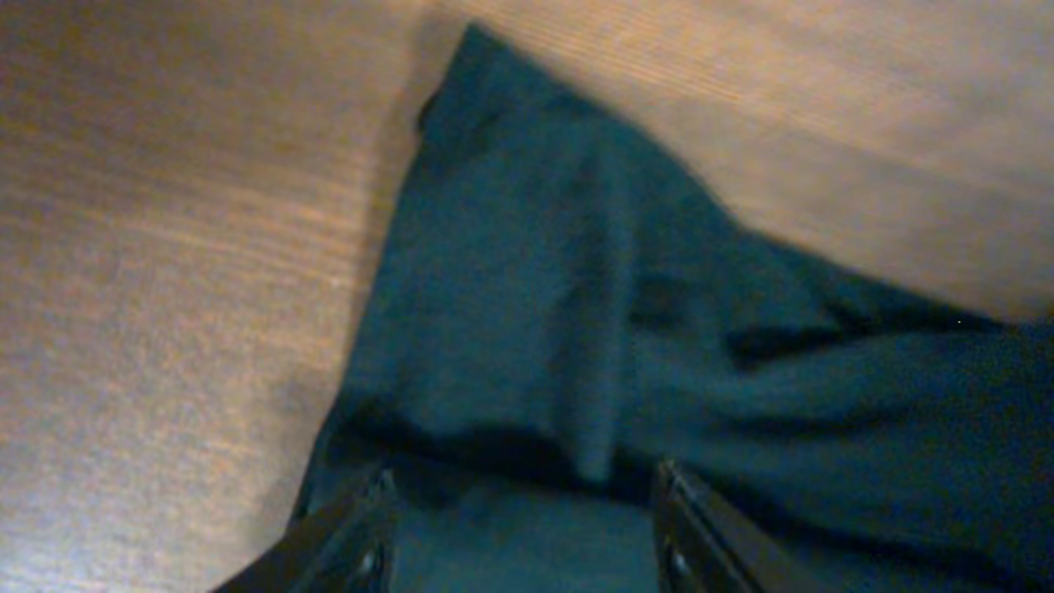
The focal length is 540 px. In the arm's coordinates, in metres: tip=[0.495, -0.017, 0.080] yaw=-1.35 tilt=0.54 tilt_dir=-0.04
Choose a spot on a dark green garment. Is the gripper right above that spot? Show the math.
Dark green garment: pixel (598, 335)
Going straight down, the gripper lands at: (486, 414)
Error right in the image ~ 0.036 m
Error up in the image ~ 0.027 m
Image right, in the arm's axes = (cos(yaw), sin(yaw)) = (cos(-1.35), sin(-1.35)) = (0.219, -0.976)
Image up, in the arm's axes = (-sin(yaw), cos(yaw)) = (0.976, 0.219)
Move = error right * image right + error up * image up = 0.036 * (0.219, -0.976) + 0.027 * (0.976, 0.219) = (0.034, -0.029) m
Target = tip + move = (0.495, -0.017) + (0.034, -0.029) = (0.529, -0.046) m
Length of the move = sqrt(0.034**2 + (-0.029)**2) = 0.045 m
Lined up (within 0.02 m)? 0.045 >= 0.02, so no
